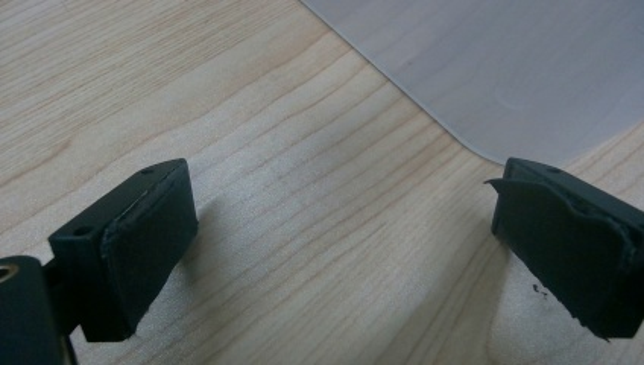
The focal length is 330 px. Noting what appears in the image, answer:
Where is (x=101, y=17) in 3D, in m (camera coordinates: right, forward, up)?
(-0.087, 0.129, 0.065)

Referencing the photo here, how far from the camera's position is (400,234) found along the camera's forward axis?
0.326ft

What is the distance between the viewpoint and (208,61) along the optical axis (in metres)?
0.122

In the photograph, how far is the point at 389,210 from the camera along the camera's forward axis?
102 millimetres

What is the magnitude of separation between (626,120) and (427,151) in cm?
7.4

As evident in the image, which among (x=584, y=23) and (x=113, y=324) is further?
(x=584, y=23)

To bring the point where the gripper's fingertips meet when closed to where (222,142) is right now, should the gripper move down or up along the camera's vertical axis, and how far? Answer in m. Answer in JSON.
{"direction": "up", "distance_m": 0.020}

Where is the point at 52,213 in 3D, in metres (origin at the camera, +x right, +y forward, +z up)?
(-0.082, 0.100, -0.010)

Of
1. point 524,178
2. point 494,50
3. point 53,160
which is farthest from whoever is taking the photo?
point 494,50

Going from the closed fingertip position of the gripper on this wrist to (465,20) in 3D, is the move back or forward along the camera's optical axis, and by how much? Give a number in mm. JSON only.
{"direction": "forward", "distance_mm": 20}

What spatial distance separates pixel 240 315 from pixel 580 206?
0.279ft

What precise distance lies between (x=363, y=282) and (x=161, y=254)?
2.12 inches

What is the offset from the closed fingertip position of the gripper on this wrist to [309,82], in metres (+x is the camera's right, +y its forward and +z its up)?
(-0.015, 0.007, 0.043)

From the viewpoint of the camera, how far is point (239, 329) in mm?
89

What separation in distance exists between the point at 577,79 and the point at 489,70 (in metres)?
0.033

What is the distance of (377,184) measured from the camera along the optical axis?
105 mm

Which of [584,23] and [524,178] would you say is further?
[584,23]

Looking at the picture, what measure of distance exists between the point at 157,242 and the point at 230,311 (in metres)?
0.032

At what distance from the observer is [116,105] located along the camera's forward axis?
4.50 inches

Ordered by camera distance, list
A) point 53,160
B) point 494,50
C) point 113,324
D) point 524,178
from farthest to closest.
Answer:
1. point 494,50
2. point 53,160
3. point 524,178
4. point 113,324

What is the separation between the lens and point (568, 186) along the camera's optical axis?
0.234 feet

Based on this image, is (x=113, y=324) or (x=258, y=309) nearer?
(x=113, y=324)

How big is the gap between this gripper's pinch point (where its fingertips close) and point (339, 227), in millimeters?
15

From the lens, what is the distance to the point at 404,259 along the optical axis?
0.097m

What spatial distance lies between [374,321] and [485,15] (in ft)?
0.414

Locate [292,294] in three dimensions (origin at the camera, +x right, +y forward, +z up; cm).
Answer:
(-0.8, 9.3, -3.2)

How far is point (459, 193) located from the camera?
10.5 centimetres
